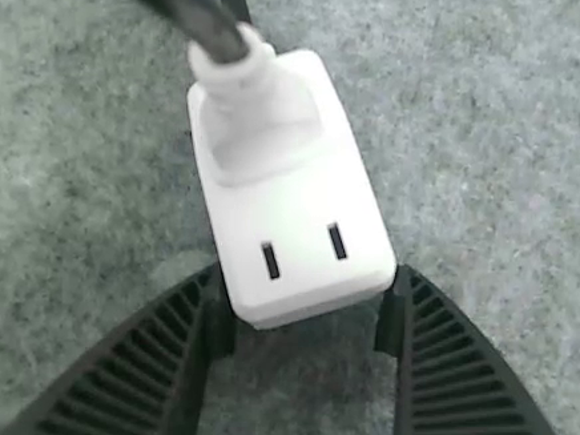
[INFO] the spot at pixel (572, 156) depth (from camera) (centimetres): 14.6
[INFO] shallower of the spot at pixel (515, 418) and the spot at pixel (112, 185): spot at pixel (515, 418)
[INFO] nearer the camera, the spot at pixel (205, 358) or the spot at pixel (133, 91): spot at pixel (205, 358)
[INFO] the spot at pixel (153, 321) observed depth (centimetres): 10.4
